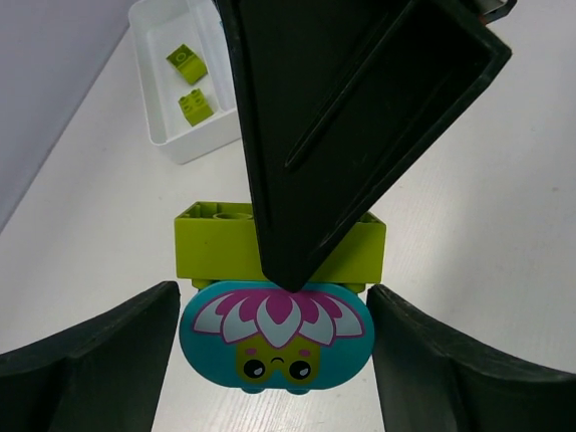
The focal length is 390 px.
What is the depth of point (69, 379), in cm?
7.6
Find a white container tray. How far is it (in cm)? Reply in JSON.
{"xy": [164, 24], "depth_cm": 57.4}
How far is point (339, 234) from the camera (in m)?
0.11
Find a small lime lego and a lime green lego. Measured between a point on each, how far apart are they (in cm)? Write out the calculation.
Small lime lego: at (195, 108), depth ≈ 46.5 cm
Lime green lego: at (184, 59), depth ≈ 49.8 cm
Gap across the image ≈ 7.7 cm
Depth gap = 49.8 - 46.5 = 3.3 cm
Straight-line distance = √(gap across the image² + depth gap²) = √(7.7² + 3.3²) = 8.4 cm
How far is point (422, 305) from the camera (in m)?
0.34
